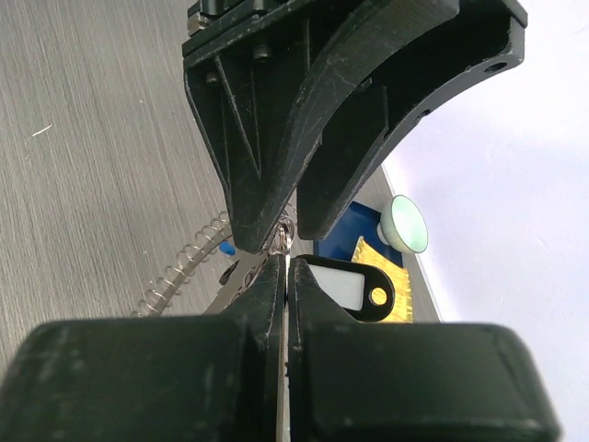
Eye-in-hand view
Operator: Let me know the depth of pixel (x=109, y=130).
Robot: The depth is 43.1 cm.
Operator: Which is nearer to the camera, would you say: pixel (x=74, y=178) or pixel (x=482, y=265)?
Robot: I'd say pixel (x=74, y=178).
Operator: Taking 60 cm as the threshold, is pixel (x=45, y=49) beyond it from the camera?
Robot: no
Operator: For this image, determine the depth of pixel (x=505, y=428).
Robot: Close to 2.9 cm.
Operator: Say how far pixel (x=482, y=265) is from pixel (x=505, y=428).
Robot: Around 74.4 cm.
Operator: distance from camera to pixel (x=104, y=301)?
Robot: The depth is 37.0 cm.
